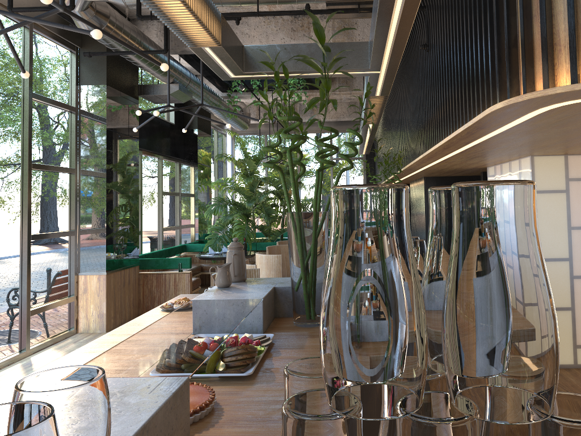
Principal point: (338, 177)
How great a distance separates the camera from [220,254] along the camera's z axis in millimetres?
8852

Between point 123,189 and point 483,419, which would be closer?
point 483,419

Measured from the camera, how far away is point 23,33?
18.8 ft

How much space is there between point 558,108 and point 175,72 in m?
6.31

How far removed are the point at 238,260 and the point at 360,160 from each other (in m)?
12.3

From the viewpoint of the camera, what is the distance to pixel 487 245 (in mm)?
444

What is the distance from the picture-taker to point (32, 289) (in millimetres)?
5782

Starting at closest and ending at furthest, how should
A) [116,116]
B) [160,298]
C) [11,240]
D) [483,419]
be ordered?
[483,419] < [11,240] < [116,116] < [160,298]

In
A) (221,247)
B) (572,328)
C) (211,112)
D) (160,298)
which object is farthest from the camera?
(211,112)

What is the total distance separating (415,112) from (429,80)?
101 cm

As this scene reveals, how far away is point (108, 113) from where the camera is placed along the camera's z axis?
22.3 ft

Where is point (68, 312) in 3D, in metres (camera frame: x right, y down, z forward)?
(-3.49, 1.74, 6.50)

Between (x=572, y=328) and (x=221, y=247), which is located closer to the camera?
(x=572, y=328)

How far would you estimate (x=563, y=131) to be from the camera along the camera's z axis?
3.21m

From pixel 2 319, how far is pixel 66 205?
1.67 meters

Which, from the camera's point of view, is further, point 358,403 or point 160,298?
point 160,298

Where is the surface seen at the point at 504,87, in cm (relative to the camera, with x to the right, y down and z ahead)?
(79, -43, 241)

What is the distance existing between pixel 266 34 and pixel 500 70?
563cm

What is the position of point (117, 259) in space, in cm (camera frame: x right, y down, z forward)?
(-305, 113, 694)

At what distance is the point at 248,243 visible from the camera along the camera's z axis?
10275 mm

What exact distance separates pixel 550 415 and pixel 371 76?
8.25 feet

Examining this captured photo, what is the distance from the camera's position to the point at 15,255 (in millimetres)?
5506

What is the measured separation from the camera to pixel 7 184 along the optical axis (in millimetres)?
5404
